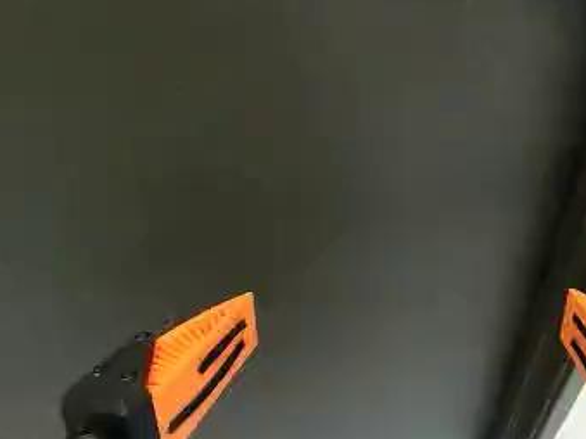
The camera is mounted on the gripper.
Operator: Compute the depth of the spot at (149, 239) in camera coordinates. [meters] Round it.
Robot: About 0.35 m.
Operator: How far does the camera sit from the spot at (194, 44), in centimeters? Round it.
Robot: The spot at (194, 44) sits about 27 cm away.
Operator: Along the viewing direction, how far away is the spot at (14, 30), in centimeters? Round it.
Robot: About 26 cm from the camera.
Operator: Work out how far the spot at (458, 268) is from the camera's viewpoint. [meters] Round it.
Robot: About 0.42 m from the camera.
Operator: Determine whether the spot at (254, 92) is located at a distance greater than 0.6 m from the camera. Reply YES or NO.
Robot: NO.
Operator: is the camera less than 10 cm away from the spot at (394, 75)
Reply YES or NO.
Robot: NO.
